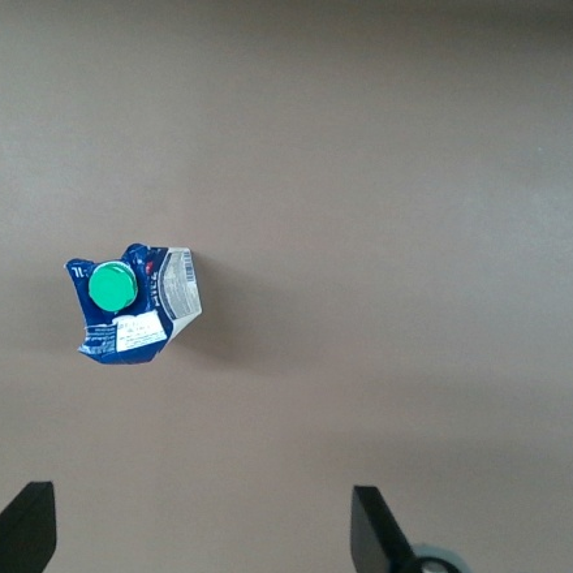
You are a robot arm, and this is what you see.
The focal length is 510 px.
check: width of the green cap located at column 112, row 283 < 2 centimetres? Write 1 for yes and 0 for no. 0
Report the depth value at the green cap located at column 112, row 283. Roughly 33.9 centimetres.
